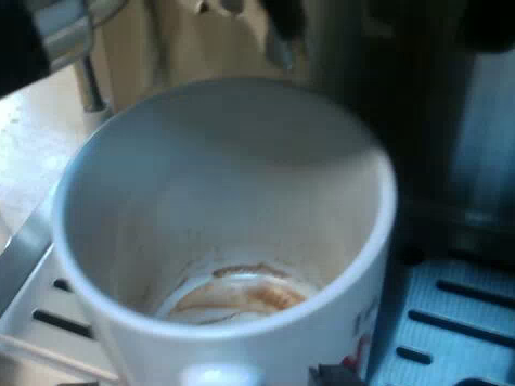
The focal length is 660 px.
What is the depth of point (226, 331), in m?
0.138
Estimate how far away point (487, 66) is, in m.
0.205
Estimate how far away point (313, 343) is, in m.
0.148
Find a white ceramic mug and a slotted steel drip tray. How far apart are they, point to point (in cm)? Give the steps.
White ceramic mug: pixel (229, 203), depth ≈ 21.3 cm
Slotted steel drip tray: pixel (453, 344), depth ≈ 23.1 cm
Gap in the image plane ≈ 9.2 cm
Depth gap = 23.1 − 21.3 = 1.8 cm
Total distance = √(gap in the image plane² + depth gap²) = √(9.2² + 1.8²) = 9.4 cm
